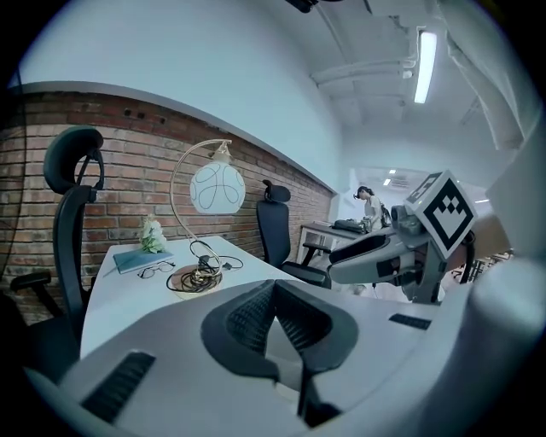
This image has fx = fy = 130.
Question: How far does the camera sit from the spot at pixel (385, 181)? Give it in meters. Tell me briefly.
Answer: I'd say 3.08 metres.

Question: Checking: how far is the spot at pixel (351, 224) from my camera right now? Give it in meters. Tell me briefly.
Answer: I'd say 1.68 metres.

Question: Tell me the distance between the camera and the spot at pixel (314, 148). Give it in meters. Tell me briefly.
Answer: It's 1.45 metres away.

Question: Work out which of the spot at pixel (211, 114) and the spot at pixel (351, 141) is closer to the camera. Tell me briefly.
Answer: The spot at pixel (211, 114) is the nearer one.

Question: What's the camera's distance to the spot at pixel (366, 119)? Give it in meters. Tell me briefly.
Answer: 2.20 metres.

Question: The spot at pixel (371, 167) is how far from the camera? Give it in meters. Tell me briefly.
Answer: Looks like 2.32 metres.

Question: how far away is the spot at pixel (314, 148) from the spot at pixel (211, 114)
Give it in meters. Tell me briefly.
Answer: Approximately 1.29 metres.

